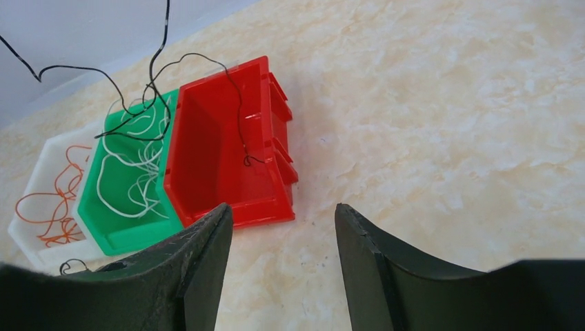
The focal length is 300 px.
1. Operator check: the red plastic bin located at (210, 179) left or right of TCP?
left
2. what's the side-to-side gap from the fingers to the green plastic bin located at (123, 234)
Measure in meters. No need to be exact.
left by 0.19 m
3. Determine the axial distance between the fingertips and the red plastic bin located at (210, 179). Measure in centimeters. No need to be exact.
14 cm
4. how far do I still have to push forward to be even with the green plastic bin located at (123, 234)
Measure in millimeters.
80 mm
